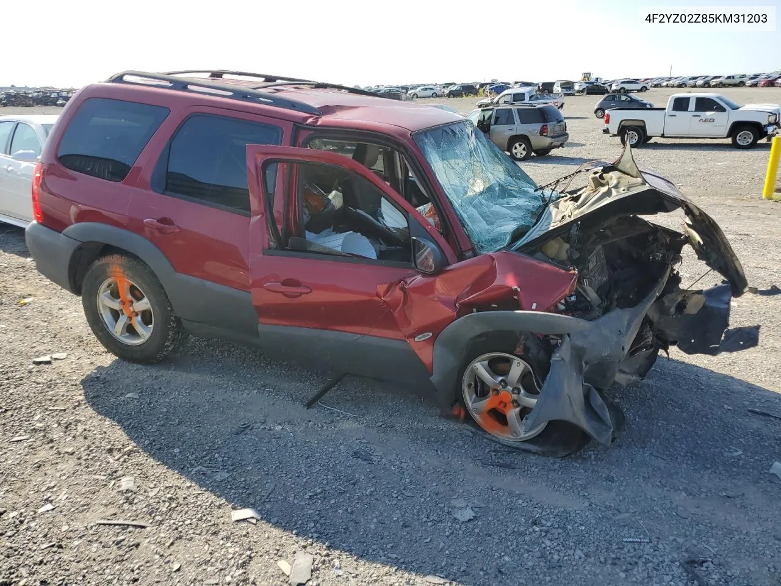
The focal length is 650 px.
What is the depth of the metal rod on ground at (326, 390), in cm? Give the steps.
Endpoints: (305, 408), (343, 373)
Real span ≈ 35.3 cm
Apparent span = √((343 - 305)² + (408 - 373)²) = 52 px
Depth = focal length × real span / apparent span = 650 × 35.3 / 52 = 441.2 cm
